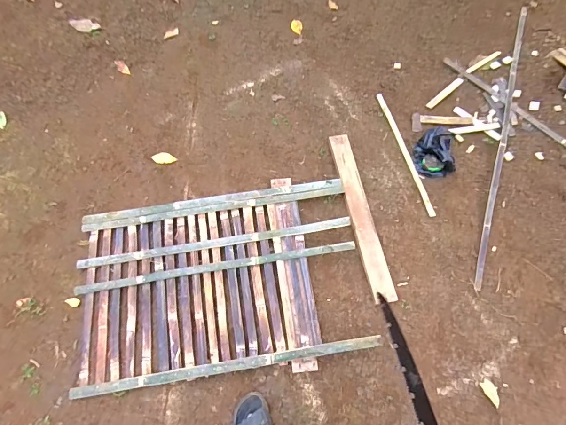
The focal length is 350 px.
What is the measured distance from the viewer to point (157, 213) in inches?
54.44

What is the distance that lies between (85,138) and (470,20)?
83.10 inches

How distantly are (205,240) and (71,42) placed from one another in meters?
1.286

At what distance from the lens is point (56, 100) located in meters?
1.610

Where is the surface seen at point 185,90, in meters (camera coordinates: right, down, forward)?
(-0.469, -0.591, 1.681)

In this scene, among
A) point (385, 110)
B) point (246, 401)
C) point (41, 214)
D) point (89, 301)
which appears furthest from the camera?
point (385, 110)

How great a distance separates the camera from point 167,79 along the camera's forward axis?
5.587 ft

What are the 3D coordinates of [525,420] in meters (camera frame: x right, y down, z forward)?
(0.806, 0.690, 1.157)

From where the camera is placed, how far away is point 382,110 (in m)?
1.666

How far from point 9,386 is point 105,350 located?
1.091 feet

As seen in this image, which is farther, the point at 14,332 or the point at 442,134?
the point at 442,134

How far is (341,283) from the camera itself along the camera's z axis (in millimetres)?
1324

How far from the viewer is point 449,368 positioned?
3.946ft

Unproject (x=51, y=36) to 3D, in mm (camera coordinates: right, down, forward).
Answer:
(-1159, -881, 1743)

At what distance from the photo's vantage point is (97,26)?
5.908 feet

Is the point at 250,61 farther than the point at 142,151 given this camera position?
Yes

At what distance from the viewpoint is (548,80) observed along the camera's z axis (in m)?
1.678

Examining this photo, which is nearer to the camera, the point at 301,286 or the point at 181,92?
the point at 301,286

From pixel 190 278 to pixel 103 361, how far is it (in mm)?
391

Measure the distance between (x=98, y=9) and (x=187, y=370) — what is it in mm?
1877

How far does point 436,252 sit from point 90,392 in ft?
4.378

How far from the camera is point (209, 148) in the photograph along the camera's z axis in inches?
61.33

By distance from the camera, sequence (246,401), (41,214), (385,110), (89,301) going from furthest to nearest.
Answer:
(385,110)
(41,214)
(89,301)
(246,401)
